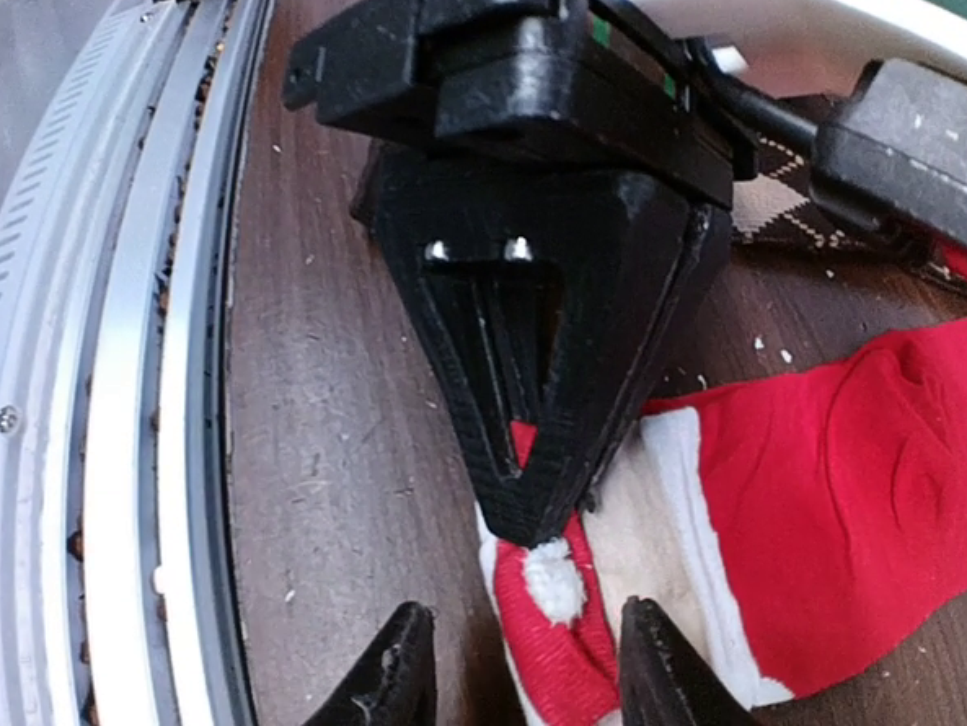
> Should a rope on the white bowl at (772, 8) be pulled rightwards to centre it in the frame?
No.
> Which vertical edge of the picture, right or left, is furthest from the white bowl at (772, 8)?
Left.
> Would a gripper nudging the rail at (90, 434) straight to the image's closest side edge push it left or right?
Left.
